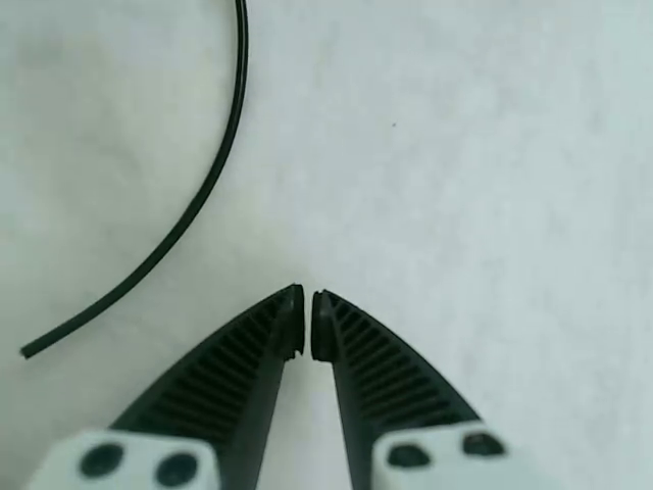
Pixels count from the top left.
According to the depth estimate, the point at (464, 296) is 5.5 inches from the camera.
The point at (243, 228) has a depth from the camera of 5.6 inches.
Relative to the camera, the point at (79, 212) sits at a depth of 5.6 inches.
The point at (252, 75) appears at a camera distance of 5.7 inches.
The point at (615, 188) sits 5.6 inches from the camera.
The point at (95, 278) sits 5.5 inches from the camera.
